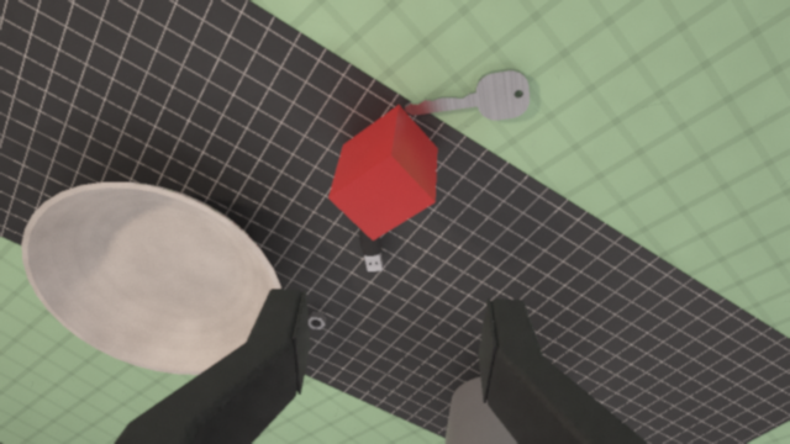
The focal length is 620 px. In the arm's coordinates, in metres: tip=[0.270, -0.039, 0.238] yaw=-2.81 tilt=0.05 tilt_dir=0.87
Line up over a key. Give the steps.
Key: pixel (486, 96)
Going straight down, the gripper lands at: (422, 60)
Error right in the picture ≈ 0.029 m
Error up in the picture ≈ -0.013 m
Picture right, in the arm's axes = (cos(yaw), sin(yaw)) = (cos(-2.81), sin(-2.81)) = (-0.946, -0.326)
Picture up, in the arm's axes = (-sin(yaw), cos(yaw)) = (0.326, -0.946)
Move = error right * picture right + error up * picture up = 0.029 * (-0.946, -0.326) + (-0.013) * (0.326, -0.946) = (-0.032, 0.003) m
Goal = tip + move = (0.270, -0.039) + (-0.032, 0.003) = (0.238, -0.036) m
Length of the move = sqrt((-0.032)^2 + 0.003^2) = 0.032 m
Lined up to begin with (within 0.02 m)? 0.032 >= 0.02, so no
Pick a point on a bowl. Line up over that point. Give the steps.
Bowl: pixel (146, 274)
Going straight down, the gripper lands at: (422, 60)
Error right in the picture ≈ -0.152 m
Error up in the picture ≈ -0.137 m
Picture right, in the arm's axes = (cos(yaw), sin(yaw)) = (cos(-2.81), sin(-2.81)) = (-0.946, -0.326)
Picture up, in the arm's axes = (-sin(yaw), cos(yaw)) = (0.326, -0.946)
Move = error right * picture right + error up * picture up = -0.152 * (-0.946, -0.326) + (-0.137) * (0.326, -0.946) = (0.099, 0.179) m
Goal = tip + move = (0.270, -0.039) + (0.099, 0.179) = (0.369, 0.140) m
Length of the move = sqrt(0.099^2 + 0.179^2) = 0.205 m
Lined up to begin with (within 0.02 m)? 0.205 >= 0.02, so no
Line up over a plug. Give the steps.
Plug: pixel (372, 252)
Going straight down, the gripper lands at: (422, 60)
Error right in the picture ≈ -0.020 m
Error up in the picture ≈ -0.102 m
Picture right, in the arm's axes = (cos(yaw), sin(yaw)) = (cos(-2.81), sin(-2.81)) = (-0.946, -0.326)
Picture up, in the arm's axes = (-sin(yaw), cos(yaw)) = (0.326, -0.946)
Move = error right * picture right + error up * picture up = -0.020 * (-0.946, -0.326) + (-0.102) * (0.326, -0.946) = (-0.014, 0.103) m
Goal = tip + move = (0.270, -0.039) + (-0.014, 0.103) = (0.256, 0.064) m
Length of the move = sqrt((-0.014)^2 + 0.103^2) = 0.104 m
Lined up to begin with (within 0.02 m)? 0.104 >= 0.02, so no
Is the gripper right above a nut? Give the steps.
Nut: pixel (319, 322)
Going straight down, the gripper lands at: (422, 60)
Error right in the picture ≈ -0.053 m
Error up in the picture ≈ -0.169 m
Picture right, in the arm's axes = (cos(yaw), sin(yaw)) = (cos(-2.81), sin(-2.81)) = (-0.946, -0.326)
Picture up, in the arm's axes = (-sin(yaw), cos(yaw)) = (0.326, -0.946)
Move = error right * picture right + error up * picture up = -0.053 * (-0.946, -0.326) + (-0.169) * (0.326, -0.946) = (-0.005, 0.177) m
Goal = tip + move = (0.270, -0.039) + (-0.005, 0.177) = (0.265, 0.138) m
Length of the move = sqrt((-0.005)^2 + 0.177^2) = 0.177 m
Lined up (within 0.02 m)? 0.177 >= 0.02, so no
